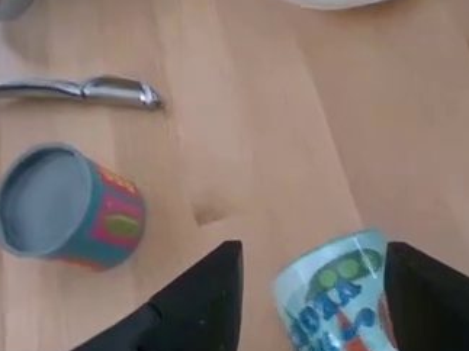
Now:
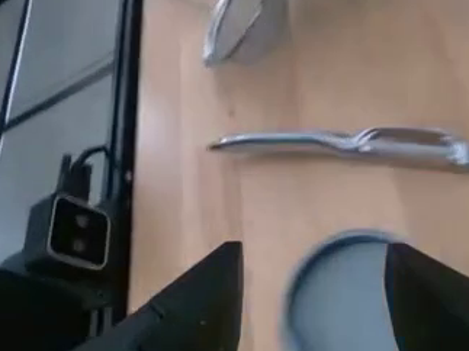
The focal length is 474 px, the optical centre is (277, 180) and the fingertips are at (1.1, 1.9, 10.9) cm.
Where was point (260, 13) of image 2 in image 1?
out of view
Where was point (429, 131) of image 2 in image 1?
[131, 80]
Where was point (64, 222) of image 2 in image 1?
out of view
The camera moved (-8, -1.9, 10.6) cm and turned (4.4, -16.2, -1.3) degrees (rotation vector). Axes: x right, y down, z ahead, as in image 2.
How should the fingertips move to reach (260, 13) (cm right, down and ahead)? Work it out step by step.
Same point in image 1: out of view, so can't triangulate
Estimated depth ≈ 29.8 cm
Right of the camera = (x − centre x) × depth ÷ focal length = (260 − 277) × 29.8 ÷ 474 = -1.1 cm
Down from the camera = (y − centre y) × depth ÷ focal length = (13 − 180) × 29.8 ÷ 474 = -10.5 cm
Offset = (right, down, depth) − fingertips = (-1.1, -10.5, 29.8) − (1.1, 1.9, 10.9) = (-2.2, -12.4, 18.9) cm
Between the fingers? no
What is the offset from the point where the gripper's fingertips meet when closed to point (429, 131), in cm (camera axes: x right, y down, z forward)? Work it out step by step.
Same point in image 1: (131, 80)
Lens distortion: small
Without the rotation = (131, 80) rotated by (-4.4, 16.2, 1.3) degrees = (272, 120)
Parallax in x = 272 − 429 = -157 px
Pixels from centre = 272 − 277 = -5 px
Depth = (focal length × move right − pixels from centre × move ahead) ÷ parallax = (474 × (-8) − (-5) × 10.6) ÷ (-157) = (-3792 − (-53)) ÷ (-157) = -3739 ÷ (-157) = 23.8 cm
Right of the camera = (x − centre x) × depth ÷ focal length = (429 − 277) × 23.8 ÷ 474 = 7.6 cm
Down from the camera = (y − centre y) × depth ÷ focal length = (131 − 180) × 23.8 ÷ 474 = -2.5 cm
Offset = (right, down, depth) − fingertips = (7.6, -2.5, 23.8) − (1.1, 1.9, 10.9) = (6.5, -4.4, 12.9) cm
Between the fingers? no
